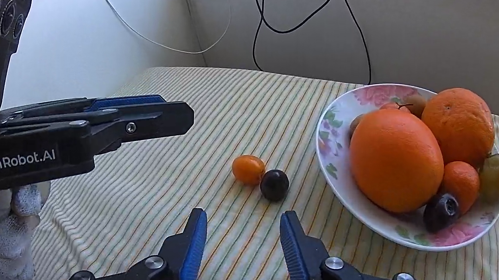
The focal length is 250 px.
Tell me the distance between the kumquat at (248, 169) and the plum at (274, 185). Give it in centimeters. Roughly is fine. It comes to 3cm.
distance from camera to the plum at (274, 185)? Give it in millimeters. 181mm or so.
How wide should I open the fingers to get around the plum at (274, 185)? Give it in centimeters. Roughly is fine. Something like 2cm.
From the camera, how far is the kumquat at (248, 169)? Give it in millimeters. Estimated at 196mm.
